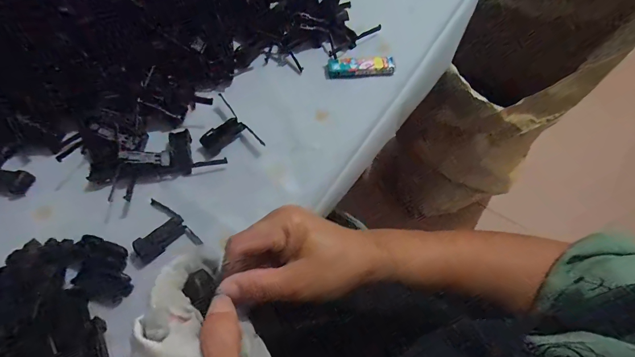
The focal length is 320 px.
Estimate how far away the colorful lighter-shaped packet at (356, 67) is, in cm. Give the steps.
Opposite edges: (325, 69), (395, 65)
Actual size ≈ 8.5 cm
Size in the image = sqrt((395 - 325)^2 + (69 - 65)^2) = 70 px
Depth = focal length * actual size / size in the image = 320 * 8.5 / 70 = 38.9 cm
